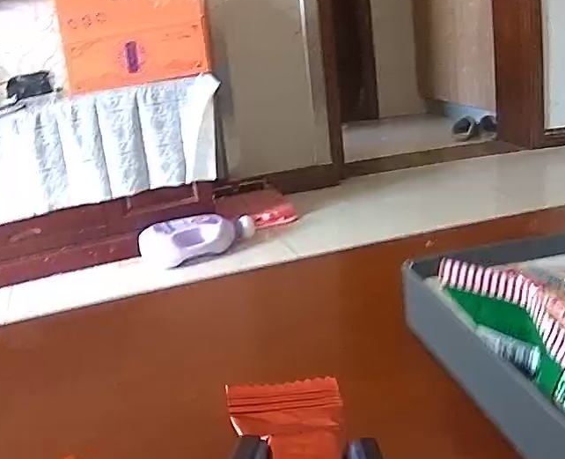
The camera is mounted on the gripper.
### Guess how far the tabletop @ (134, 347) is from the lens. Reply in plain English.
It's 0.43 m away.

### Depth reading at the point at (480, 10)? Reply in plain English.
About 3.12 m.

### Identify whichever of the point at (130, 103) and the point at (485, 237) lies farther from the camera. Reply in plain English.
I'd go with the point at (130, 103).

### how far away is the point at (55, 127) from the camera in this shot
Reply in plain English.
It's 1.78 m away.

### Which of the point at (16, 91) and the point at (546, 114) is at the front, depth-wise? Reply in plain English.
Going with the point at (16, 91).

### Give an estimate of the distance between the tabletop @ (134, 347) and the point at (485, 237). Reply in plain English.
Somewhere around 0.31 m.

### Tell me the distance between the point at (546, 114) and the point at (130, 103). Reply in plain English.
I'd say 1.89 m.

### Let me know the depth of the point at (399, 261). Reply in plain English.
Roughly 0.52 m.

